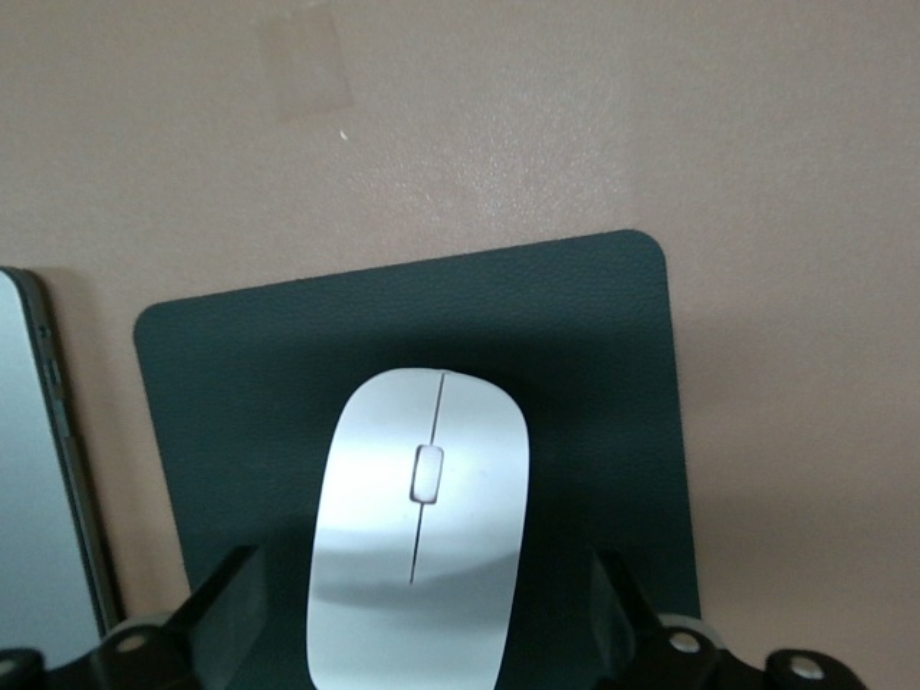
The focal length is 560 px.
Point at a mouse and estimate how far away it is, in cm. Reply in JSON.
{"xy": [423, 496], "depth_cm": 15.1}
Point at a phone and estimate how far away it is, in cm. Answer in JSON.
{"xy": [59, 597], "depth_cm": 17.3}
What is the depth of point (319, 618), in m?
0.153
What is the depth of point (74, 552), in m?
0.170
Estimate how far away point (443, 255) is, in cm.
16.3
